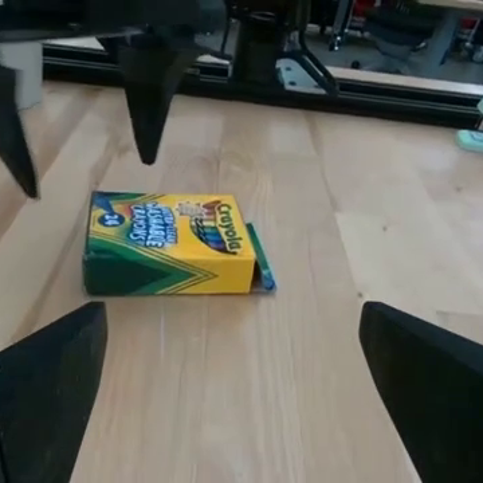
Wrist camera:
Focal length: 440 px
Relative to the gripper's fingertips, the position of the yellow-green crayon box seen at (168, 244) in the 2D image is higher.
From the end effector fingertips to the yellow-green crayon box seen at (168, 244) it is 14 centimeters.
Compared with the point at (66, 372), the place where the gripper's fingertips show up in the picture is higher.
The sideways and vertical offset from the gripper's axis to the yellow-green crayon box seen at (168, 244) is 2 centimeters to the left and 3 centimeters down.
